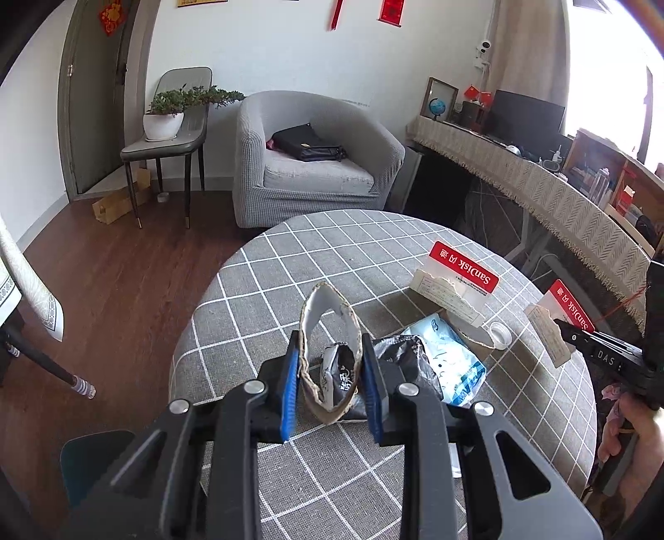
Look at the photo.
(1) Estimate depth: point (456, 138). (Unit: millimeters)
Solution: approx. 1073 mm
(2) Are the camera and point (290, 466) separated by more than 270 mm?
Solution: no
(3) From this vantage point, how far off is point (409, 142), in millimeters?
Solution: approx. 1488 mm
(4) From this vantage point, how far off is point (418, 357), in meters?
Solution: approx. 0.154 m
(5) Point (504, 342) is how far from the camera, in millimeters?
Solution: approx. 221 mm
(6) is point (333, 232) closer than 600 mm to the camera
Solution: yes
